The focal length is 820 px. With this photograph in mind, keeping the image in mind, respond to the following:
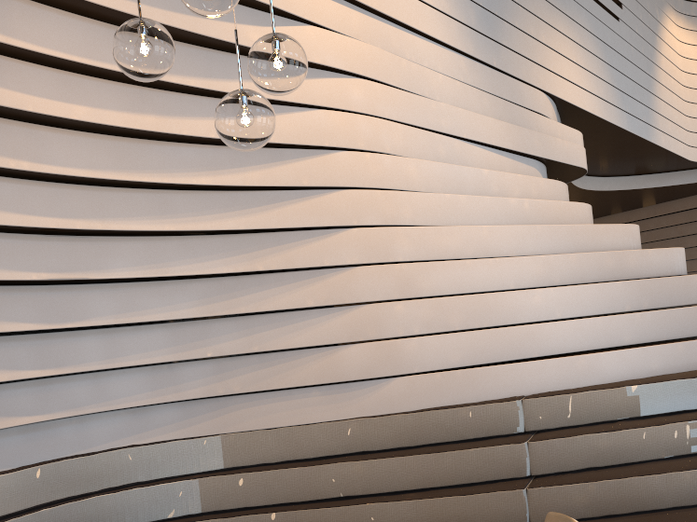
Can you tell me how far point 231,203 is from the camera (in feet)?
11.8

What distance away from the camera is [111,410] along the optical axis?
3.68m

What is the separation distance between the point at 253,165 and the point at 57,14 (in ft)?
3.34

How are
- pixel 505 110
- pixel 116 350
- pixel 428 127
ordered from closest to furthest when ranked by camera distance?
pixel 116 350 < pixel 428 127 < pixel 505 110

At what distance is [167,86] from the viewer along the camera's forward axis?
3306mm

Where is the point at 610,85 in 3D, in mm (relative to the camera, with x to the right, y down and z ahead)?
(2325, -1552, 7387)

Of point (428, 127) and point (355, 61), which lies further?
point (428, 127)

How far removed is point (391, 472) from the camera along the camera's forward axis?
368cm

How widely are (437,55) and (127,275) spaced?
2.28 metres

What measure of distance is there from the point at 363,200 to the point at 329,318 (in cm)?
58

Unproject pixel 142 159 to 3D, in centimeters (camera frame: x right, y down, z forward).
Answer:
(-81, -39, 328)

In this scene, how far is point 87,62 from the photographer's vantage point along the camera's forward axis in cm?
296

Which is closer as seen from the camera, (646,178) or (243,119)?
(243,119)

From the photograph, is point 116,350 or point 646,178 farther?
point 646,178

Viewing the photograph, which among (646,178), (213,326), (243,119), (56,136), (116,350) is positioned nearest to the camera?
(243,119)

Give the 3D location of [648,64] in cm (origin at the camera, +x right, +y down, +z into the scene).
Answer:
(310, -202, 861)

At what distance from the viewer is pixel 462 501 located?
140 inches

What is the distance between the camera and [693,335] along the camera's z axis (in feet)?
15.0

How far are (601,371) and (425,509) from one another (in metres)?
1.24

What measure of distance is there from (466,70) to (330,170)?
1578mm

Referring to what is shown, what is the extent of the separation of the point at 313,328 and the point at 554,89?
3.32m

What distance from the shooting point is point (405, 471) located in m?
3.68

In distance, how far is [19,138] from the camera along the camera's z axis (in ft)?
9.44
